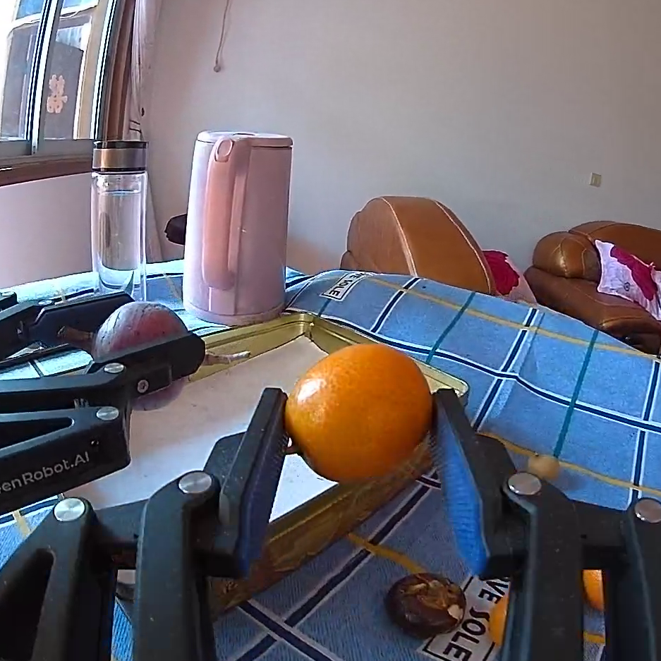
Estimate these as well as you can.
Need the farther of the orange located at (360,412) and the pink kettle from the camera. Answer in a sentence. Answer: In this photo, of the orange located at (360,412) and the pink kettle, the more distant one is the pink kettle.
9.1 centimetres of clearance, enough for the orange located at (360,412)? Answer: yes
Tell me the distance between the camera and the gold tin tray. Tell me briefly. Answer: The depth of the gold tin tray is 19.2 centimetres.
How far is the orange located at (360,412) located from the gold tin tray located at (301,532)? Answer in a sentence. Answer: The orange located at (360,412) and the gold tin tray located at (301,532) are 13.4 centimetres apart.
